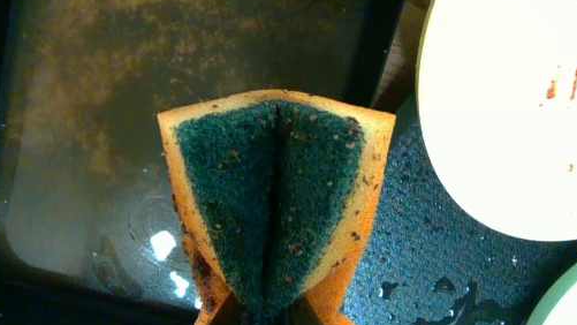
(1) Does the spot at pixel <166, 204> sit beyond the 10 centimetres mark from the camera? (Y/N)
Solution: Y
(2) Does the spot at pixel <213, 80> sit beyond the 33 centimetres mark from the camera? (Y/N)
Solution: N
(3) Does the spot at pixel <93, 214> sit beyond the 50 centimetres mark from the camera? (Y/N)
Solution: N
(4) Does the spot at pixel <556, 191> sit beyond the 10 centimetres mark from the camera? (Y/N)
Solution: Y
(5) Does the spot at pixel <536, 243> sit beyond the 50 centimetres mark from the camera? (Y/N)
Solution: N
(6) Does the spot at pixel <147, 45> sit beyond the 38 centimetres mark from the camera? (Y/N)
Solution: N
